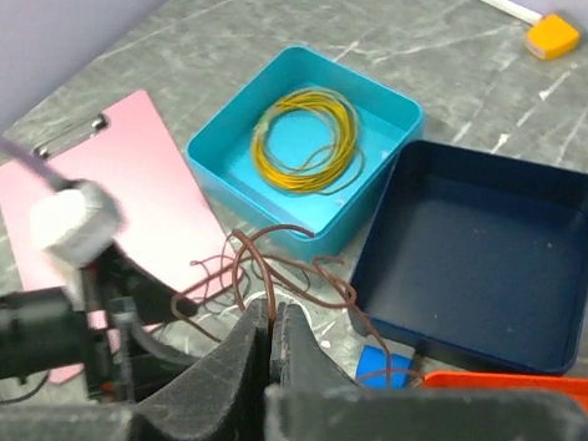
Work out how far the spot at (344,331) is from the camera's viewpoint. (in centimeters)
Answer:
49.2cm
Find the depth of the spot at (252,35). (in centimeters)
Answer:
71.2cm
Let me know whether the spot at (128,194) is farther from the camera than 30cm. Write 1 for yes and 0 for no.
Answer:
1
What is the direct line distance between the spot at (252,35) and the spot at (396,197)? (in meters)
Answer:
0.320m
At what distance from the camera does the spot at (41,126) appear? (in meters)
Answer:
0.702m
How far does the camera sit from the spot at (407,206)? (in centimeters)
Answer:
54.1cm
